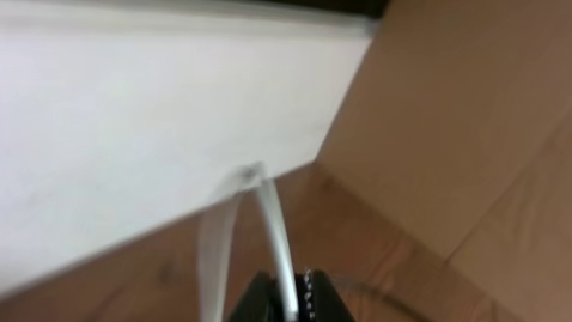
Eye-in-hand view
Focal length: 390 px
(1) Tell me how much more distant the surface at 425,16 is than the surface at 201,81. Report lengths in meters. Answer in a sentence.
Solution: The camera's distance to the surface at 425,16 is greater than its distance to the surface at 201,81 by 0.251 meters.
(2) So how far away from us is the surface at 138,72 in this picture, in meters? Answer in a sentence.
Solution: The estimated depth of the surface at 138,72 from the camera is 0.451 meters.
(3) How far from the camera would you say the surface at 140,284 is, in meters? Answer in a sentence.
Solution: Looking through the camera, the surface at 140,284 is about 0.576 meters away.
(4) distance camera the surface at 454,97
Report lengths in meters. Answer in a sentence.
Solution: Seen from the camera, the surface at 454,97 lies at a depth of 0.801 meters.
